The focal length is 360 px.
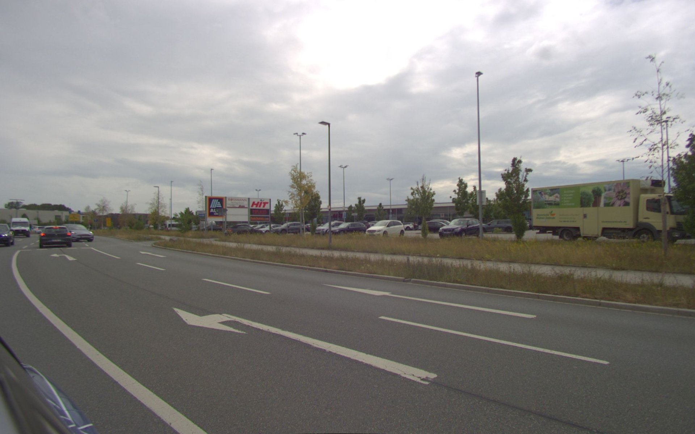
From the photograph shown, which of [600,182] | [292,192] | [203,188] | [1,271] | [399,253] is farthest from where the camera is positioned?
[203,188]

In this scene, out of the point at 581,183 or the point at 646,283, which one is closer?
the point at 646,283

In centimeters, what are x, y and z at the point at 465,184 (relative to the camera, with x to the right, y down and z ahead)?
(1338, -330, 3914)

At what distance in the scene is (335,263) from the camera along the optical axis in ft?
41.8

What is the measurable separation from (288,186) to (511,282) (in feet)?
63.6

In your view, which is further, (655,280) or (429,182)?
(429,182)

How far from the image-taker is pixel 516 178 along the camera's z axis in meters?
20.9

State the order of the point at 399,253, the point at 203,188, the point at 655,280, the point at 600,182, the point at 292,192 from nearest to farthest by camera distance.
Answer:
the point at 655,280 < the point at 399,253 < the point at 600,182 < the point at 292,192 < the point at 203,188

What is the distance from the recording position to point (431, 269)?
9.70 m

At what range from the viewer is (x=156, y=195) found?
6107 centimetres

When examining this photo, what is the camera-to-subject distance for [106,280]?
9591mm

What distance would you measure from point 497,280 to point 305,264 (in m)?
6.75

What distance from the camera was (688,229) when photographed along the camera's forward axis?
1647 cm

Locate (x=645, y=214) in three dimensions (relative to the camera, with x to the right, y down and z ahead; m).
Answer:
(15.45, -0.08, 18.36)

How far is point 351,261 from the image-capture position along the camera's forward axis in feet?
46.3

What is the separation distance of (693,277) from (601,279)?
10.4 ft

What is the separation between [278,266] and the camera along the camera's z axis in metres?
13.7

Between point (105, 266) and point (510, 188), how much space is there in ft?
66.7

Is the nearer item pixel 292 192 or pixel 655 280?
pixel 655 280

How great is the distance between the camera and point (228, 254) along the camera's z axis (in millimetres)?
17543

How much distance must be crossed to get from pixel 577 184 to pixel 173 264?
72.9 ft

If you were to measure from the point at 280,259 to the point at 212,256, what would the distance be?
4440mm

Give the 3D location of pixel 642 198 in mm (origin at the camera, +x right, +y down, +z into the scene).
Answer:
(15437, -894, 18555)
